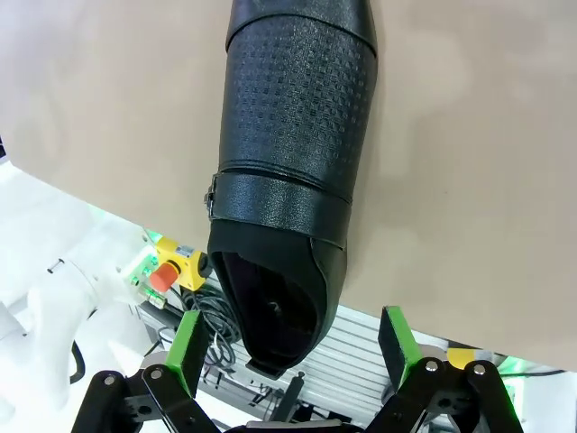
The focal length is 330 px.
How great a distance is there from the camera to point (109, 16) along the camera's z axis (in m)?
0.210

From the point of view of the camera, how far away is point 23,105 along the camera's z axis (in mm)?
328

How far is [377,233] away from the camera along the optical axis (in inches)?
8.98

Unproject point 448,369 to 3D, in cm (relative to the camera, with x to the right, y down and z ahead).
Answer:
(5.3, 4.8, 9.1)

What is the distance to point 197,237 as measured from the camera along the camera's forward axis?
310mm

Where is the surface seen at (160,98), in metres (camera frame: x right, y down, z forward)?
(-0.103, -0.100, 0.237)

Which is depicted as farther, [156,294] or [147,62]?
[156,294]

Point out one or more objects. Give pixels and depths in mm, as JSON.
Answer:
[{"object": "shoe", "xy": [288, 152], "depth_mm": 139}]

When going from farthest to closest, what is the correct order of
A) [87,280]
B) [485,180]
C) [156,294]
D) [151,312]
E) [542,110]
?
[151,312] > [156,294] > [87,280] > [485,180] > [542,110]

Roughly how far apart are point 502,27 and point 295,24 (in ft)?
0.367

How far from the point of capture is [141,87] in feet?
0.783

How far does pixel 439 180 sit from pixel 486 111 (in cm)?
5.4

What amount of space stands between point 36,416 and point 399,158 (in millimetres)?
604

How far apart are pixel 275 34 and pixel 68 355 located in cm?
54.3

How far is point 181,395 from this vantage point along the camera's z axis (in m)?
0.083

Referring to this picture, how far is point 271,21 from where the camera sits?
0.133 meters

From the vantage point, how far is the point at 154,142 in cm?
26.5

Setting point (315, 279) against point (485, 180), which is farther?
point (485, 180)
